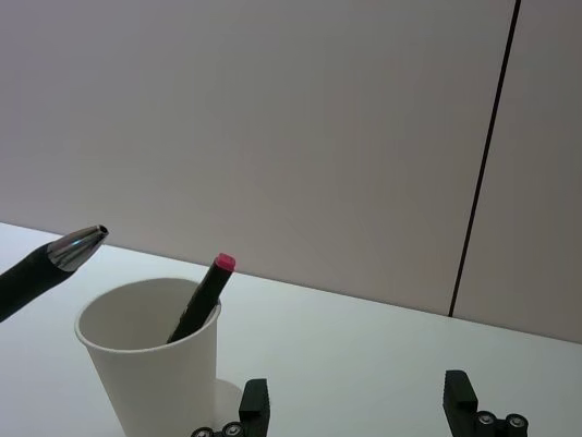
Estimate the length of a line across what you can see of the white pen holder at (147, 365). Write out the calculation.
Real span ≈ 7.7 cm
Edges: (106, 392), (216, 338)
Span in pixels = √((216 − 106)² + (392 − 338)²) = 123 px
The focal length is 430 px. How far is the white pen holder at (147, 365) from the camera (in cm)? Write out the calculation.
Depth = focal length × real span / span in pixels = 430 × 7.7 / 123 = 26.9 cm
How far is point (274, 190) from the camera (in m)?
0.487
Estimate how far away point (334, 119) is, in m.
0.432
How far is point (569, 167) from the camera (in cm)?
39.0
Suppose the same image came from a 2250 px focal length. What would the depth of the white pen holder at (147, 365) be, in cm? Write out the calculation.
Depth = focal length × real span / span in pixels = 2250 × 7.7 / 123 = 140.9 cm
